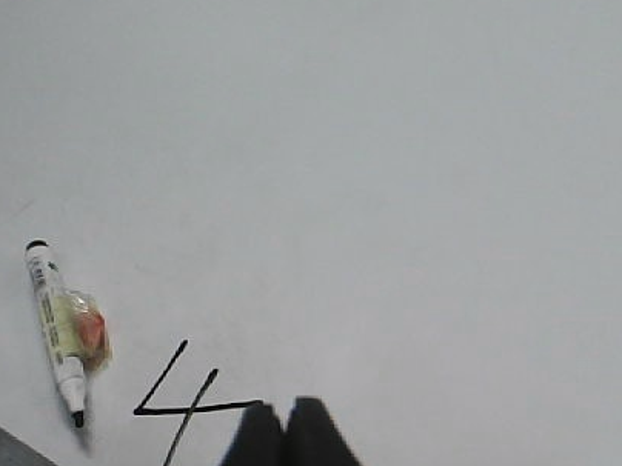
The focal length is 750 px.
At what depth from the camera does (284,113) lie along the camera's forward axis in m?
0.44

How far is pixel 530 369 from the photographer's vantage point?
0.31 m

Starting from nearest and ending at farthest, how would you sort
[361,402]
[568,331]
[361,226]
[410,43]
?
[568,331], [361,402], [361,226], [410,43]

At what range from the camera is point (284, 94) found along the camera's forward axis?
44.8cm

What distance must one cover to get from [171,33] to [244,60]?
0.08m

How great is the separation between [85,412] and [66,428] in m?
0.01

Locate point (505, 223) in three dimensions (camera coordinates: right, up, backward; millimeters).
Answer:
(88, 4, -345)

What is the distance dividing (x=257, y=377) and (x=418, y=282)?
0.299ft

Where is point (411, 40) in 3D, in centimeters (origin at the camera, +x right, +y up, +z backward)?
(5.5, 10.5, -41.8)

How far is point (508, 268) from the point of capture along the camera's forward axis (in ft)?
1.10

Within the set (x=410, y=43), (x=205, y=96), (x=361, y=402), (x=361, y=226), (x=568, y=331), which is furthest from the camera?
(x=205, y=96)

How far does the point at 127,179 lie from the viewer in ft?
1.58

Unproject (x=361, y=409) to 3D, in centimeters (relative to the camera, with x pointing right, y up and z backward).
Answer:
(2.2, -7.9, -33.4)

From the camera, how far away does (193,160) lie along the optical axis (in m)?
0.46

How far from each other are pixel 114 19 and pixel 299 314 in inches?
12.03

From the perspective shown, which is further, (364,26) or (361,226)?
(364,26)

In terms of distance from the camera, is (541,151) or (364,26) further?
(364,26)

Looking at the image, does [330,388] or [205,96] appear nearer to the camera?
[330,388]

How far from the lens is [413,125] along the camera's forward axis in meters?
0.39

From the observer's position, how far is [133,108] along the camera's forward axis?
50.8 cm

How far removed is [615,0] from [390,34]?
116mm

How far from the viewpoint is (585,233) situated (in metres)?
0.33

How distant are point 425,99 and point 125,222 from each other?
0.20 metres
